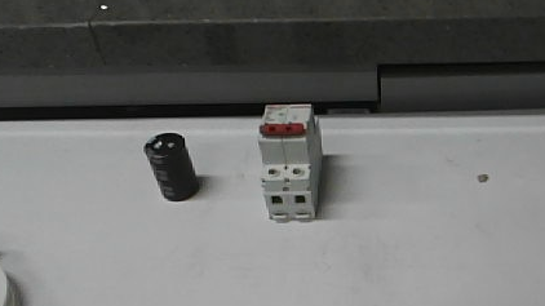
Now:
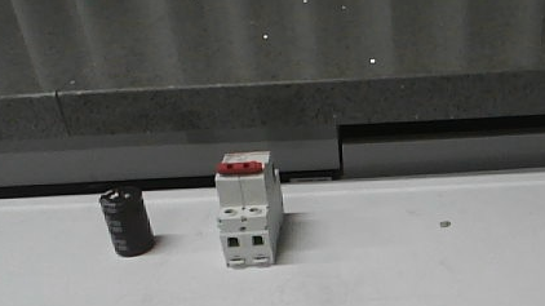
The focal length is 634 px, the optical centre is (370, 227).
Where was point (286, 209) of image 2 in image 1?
[324, 151]
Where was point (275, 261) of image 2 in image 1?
[316, 215]
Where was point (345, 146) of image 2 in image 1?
[384, 80]
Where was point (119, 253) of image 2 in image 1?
[166, 198]
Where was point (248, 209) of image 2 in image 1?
[291, 170]
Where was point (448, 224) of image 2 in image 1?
[486, 178]
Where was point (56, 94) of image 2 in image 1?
[89, 25]
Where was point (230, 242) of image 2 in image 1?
[273, 199]
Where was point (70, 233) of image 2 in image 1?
[115, 167]
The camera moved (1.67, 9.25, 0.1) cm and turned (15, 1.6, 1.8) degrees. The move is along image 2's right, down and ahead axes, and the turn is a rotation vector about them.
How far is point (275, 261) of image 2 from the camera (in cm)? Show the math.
In image 1: (316, 215)
Lens distortion: small
Without the rotation = (316, 215) rotated by (-15, -1.6, -1.8) degrees = (298, 386)
Disparity in y = 386 − 261 = 125 px
Pixels from centre = 386 − 227 = 159 px
Depth = (focal length × move down − pixels from centre × move ahead) / disparity = (634 × 9.25 − 159 × 0.1) / 125 = (5864.5 − 15.9) / 125 = 5848.6 / 125 = 46.8 cm
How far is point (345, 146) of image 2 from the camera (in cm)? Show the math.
In image 1: (384, 80)
Lens distortion: small
Without the rotation = (384, 80) rotated by (-15, -1.6, -1.8) degrees = (364, 248)
Disparity in y = 248 − 146 = 102 px
Pixels from centre = 248 − 227 = 21 px
Depth = (focal length × move down − pixels from centre × move ahead) / disparity = (634 × 9.25 − 21 × 0.1) / 102 = (5864.5 − 2.1) / 102 = 5862.4 / 102 = 57.5 cm
